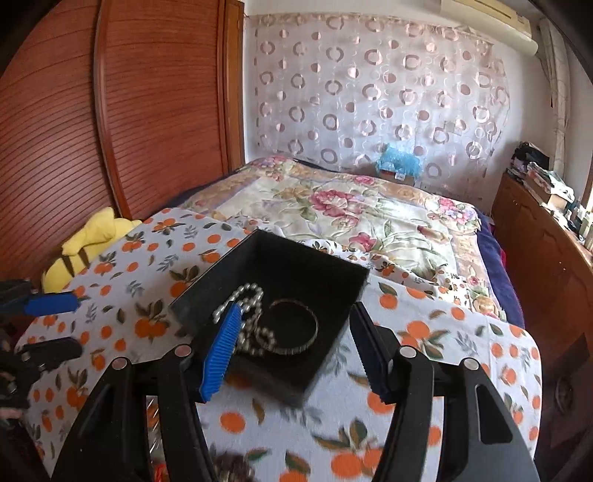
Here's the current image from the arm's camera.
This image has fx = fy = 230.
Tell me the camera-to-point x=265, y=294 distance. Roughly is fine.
24 centimeters.
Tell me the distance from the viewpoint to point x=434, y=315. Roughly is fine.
22 centimeters.
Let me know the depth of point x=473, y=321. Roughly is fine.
20 centimeters.
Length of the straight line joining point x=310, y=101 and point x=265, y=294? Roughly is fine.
194 centimeters.
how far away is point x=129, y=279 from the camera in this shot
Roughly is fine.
26 centimeters.
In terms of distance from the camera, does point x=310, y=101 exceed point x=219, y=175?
Yes.
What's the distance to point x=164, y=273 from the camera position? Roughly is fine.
27 centimeters.
